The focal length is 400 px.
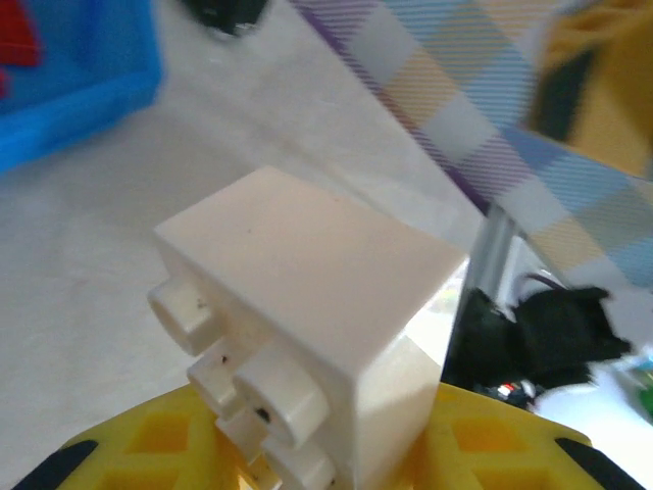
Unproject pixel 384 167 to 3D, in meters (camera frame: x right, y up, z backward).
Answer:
(0.084, 0.103, -0.529)

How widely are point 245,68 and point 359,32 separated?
0.252m

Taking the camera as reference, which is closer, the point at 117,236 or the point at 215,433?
the point at 215,433

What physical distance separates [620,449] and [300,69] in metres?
0.676

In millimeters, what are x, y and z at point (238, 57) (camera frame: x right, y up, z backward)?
(-96, 219, -463)

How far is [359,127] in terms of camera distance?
0.539m

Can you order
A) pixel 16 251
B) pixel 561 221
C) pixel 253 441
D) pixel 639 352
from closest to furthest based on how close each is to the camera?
pixel 253 441, pixel 16 251, pixel 639 352, pixel 561 221

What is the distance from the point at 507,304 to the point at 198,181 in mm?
440

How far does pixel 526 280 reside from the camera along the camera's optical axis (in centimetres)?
61.5

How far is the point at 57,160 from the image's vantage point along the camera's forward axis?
0.297 metres

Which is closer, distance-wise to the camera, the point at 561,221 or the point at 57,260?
the point at 57,260

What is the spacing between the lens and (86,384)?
0.247m

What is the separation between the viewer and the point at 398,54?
611mm

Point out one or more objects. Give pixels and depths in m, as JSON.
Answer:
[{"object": "pale beige lego", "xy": [307, 306], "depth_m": 0.049}]

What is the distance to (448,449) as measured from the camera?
61mm

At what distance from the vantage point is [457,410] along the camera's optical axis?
0.071 metres

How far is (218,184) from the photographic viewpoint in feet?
1.213

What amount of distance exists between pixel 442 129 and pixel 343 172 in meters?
0.258
